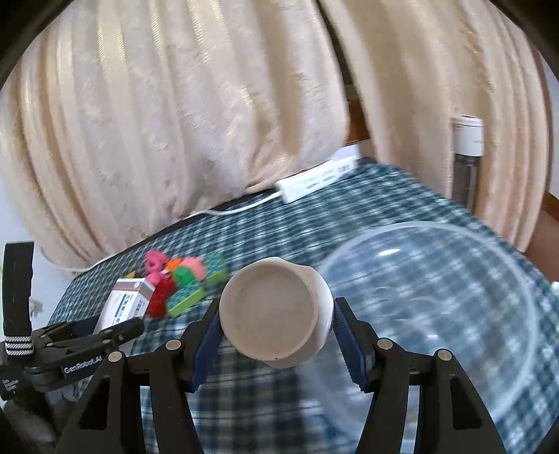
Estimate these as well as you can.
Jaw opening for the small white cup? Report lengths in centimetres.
5.7 centimeters.
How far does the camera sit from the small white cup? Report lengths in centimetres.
10.3 centimeters.
